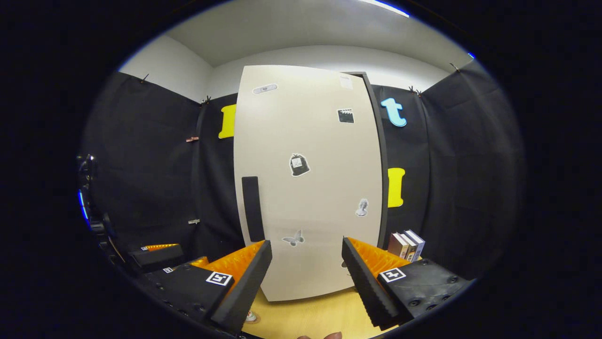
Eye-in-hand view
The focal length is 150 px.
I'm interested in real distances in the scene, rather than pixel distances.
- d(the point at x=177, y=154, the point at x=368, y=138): 1116 mm
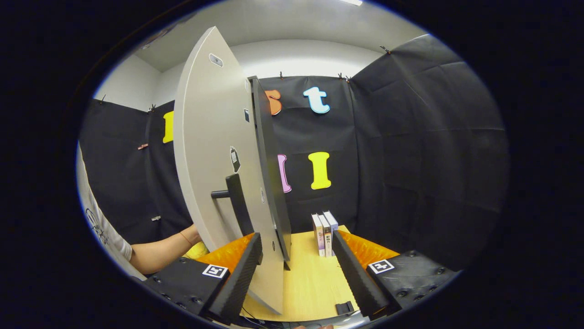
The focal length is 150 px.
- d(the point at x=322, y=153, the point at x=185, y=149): 922 mm
